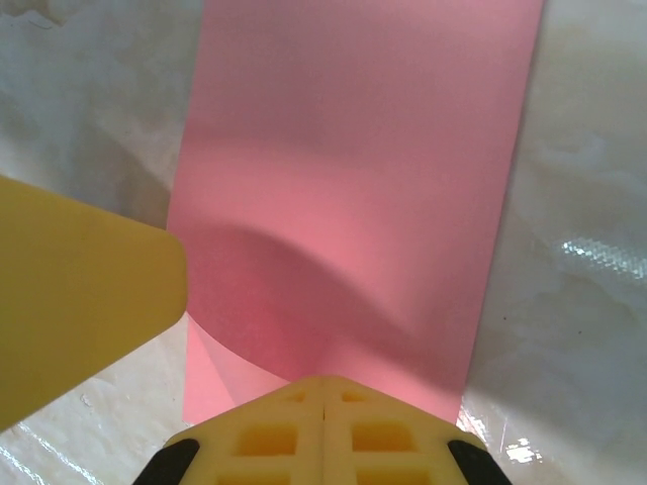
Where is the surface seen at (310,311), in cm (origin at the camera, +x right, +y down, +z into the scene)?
(-0.4, 2.0, 12.2)

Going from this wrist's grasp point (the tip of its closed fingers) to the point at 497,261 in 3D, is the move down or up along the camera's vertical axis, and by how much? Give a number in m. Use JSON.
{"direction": "up", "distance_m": 0.032}

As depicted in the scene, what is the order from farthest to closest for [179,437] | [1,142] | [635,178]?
[1,142] > [635,178] > [179,437]

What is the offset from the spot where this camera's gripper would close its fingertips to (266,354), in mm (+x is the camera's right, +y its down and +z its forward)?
(-19, 0, 37)

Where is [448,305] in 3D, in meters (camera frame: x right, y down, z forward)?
(0.034, 0.016, 0.108)

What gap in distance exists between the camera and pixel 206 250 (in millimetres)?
133

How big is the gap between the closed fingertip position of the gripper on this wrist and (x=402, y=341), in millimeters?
31

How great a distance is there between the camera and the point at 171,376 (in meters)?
0.147

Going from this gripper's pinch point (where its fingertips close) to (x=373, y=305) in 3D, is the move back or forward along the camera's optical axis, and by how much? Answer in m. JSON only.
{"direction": "forward", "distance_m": 0.022}

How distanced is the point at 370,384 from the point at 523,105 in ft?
0.282

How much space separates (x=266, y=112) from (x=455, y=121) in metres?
0.054

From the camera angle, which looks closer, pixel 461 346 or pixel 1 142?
pixel 461 346

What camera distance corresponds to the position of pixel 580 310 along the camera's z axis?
0.316 feet

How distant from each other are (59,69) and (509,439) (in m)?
0.193

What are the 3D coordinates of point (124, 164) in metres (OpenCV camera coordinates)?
(-0.071, -0.029, 0.140)

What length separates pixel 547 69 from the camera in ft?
0.302

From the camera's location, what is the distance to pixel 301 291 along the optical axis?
4.82 inches

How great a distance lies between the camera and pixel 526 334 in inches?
4.00

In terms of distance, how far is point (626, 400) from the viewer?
0.096 metres

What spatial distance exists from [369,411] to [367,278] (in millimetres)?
47

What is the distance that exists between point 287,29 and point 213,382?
117mm

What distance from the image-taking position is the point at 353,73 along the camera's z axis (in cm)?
10.8

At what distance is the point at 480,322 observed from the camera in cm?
10.5

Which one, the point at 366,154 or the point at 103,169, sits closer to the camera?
the point at 366,154

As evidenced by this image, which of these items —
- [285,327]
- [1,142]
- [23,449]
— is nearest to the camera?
[285,327]

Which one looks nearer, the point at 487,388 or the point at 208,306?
the point at 487,388

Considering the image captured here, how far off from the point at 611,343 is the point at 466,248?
0.133ft
